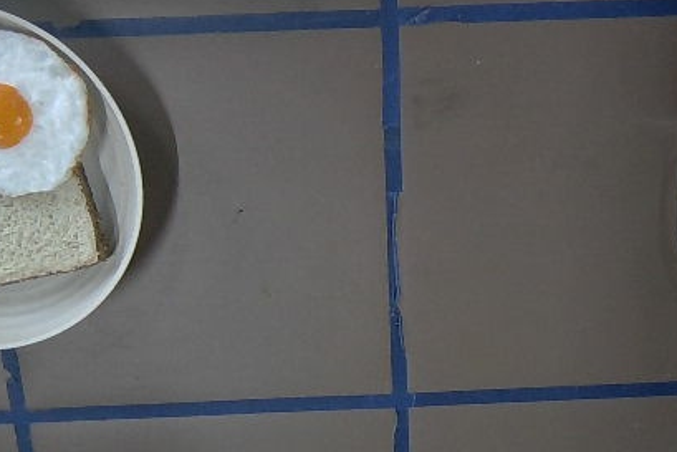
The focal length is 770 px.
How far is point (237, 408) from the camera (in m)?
0.49
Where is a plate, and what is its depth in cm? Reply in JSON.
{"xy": [19, 313], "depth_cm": 45.5}
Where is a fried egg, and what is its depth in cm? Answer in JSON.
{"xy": [0, 103], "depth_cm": 40.8}
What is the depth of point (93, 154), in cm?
44.4
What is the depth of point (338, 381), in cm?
48.9
